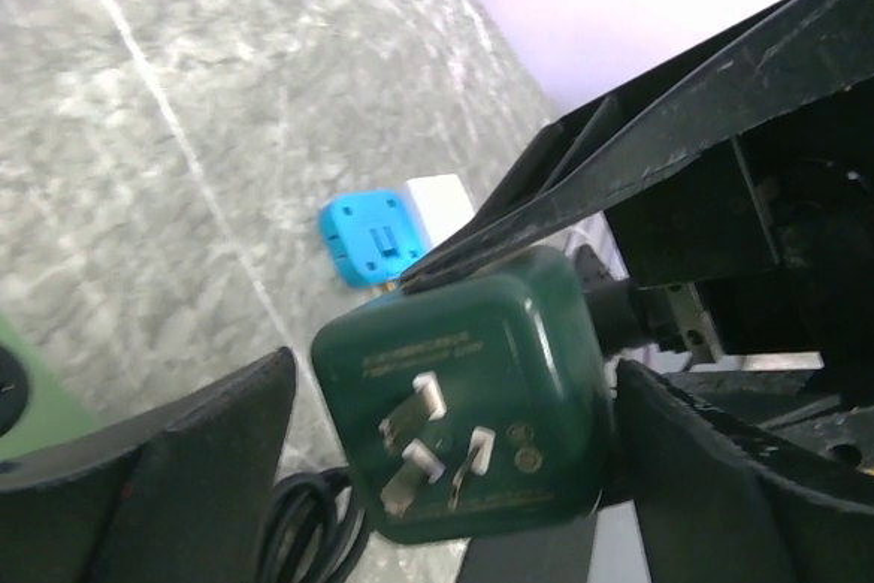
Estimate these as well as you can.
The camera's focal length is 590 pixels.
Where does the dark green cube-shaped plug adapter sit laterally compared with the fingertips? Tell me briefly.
Best guess: 0.4cm right.

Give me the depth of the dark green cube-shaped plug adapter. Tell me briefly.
About 12.1cm from the camera.

